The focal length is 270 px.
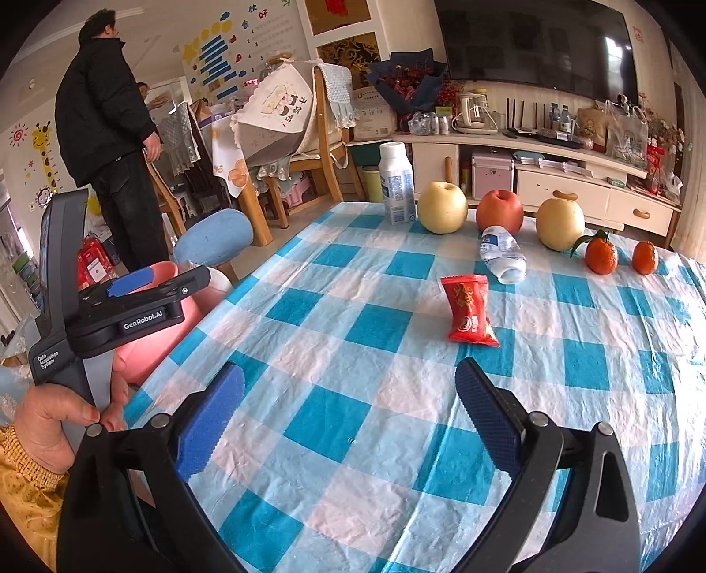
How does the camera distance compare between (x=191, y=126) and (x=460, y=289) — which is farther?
(x=191, y=126)

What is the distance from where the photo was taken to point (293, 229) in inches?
62.57

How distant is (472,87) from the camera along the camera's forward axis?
3.532 feet

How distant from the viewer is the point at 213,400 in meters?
0.082

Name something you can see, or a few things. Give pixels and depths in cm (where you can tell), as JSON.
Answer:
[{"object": "red snack wrapper", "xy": [469, 311], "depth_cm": 22.9}, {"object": "crushed clear plastic bottle", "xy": [503, 254]}, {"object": "white bottle", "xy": [397, 185], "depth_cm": 39.7}, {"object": "apple", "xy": [500, 212], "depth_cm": 32.5}, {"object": "blue-checked tablecloth", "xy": [353, 419], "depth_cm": 19.9}]

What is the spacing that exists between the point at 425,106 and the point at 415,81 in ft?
0.501

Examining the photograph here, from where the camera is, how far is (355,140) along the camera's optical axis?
4.745 feet

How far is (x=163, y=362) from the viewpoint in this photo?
271 mm

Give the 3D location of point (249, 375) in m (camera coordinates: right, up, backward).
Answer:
(-0.100, -0.088, -0.250)

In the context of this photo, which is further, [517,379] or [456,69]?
[456,69]

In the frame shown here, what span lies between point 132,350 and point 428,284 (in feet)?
1.236

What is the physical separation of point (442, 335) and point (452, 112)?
141.9 centimetres

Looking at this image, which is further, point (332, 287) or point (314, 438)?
point (332, 287)

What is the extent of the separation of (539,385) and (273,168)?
1.509 metres

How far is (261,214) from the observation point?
142.1 cm

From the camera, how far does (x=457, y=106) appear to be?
1107mm

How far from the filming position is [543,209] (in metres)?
0.303

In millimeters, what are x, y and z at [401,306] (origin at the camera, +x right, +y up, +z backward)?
(57, -21, -291)
